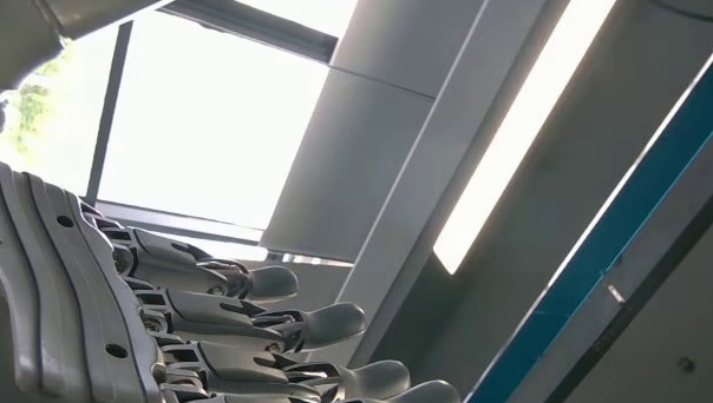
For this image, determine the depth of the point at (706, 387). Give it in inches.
59.0
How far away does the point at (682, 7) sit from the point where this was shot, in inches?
60.6
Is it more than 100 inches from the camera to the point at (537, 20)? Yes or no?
No.
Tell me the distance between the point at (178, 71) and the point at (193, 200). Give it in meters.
0.540
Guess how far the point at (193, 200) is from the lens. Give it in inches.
82.2
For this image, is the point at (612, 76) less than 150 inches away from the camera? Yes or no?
Yes.
